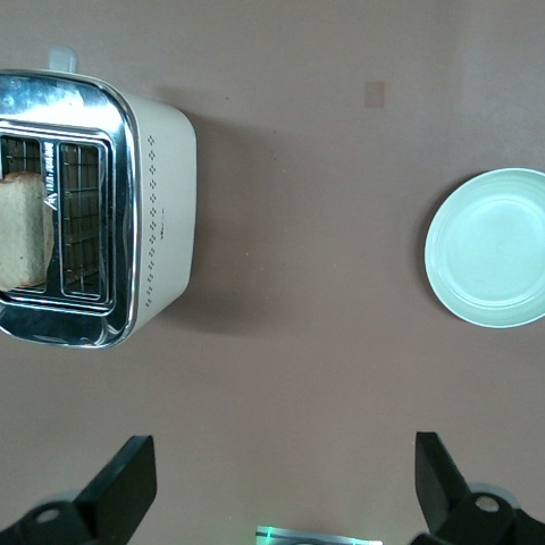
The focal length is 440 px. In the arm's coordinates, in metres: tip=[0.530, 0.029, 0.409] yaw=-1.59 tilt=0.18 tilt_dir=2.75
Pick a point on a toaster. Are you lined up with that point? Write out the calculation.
Toaster: at (111, 152)
Where the gripper would land: (328, 243)
Error right in the picture ≈ -0.176 m
Error up in the picture ≈ 0.115 m
Picture right, in the arm's axes = (cos(yaw), sin(yaw)) = (cos(-1.59), sin(-1.59)) = (-0.019, -1.000)
Picture up, in the arm's axes = (-sin(yaw), cos(yaw)) = (1.000, -0.019)
Move = error right × picture right + error up × picture up = -0.176 × (-0.019, -1.000) + 0.115 × (1.000, -0.019) = (0.118, 0.174) m
Target = tip + move = (0.530, 0.029) + (0.118, 0.174) = (0.648, 0.203) m
Distance to move = √(0.118² + 0.174²) = 0.210 m
Lined up (within 0.02 m)? 0.210 ≥ 0.02, so no
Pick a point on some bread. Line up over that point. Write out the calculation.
Bread: at (8, 220)
Where the gripper would land: (328, 243)
Error right in the picture ≈ -0.264 m
Error up in the picture ≈ 0.060 m
Picture right, in the arm's axes = (cos(yaw), sin(yaw)) = (cos(-1.59), sin(-1.59)) = (-0.019, -1.000)
Picture up, in the arm's axes = (-sin(yaw), cos(yaw)) = (1.000, -0.019)
Move = error right × picture right + error up × picture up = -0.264 × (-0.019, -1.000) + 0.060 × (1.000, -0.019) = (0.065, 0.263) m
Target = tip + move = (0.530, 0.029) + (0.065, 0.263) = (0.595, 0.292) m
Distance to move = √(0.065² + 0.263²) = 0.271 m
Lined up to begin with (within 0.02 m)? 0.271 ≥ 0.02, so no
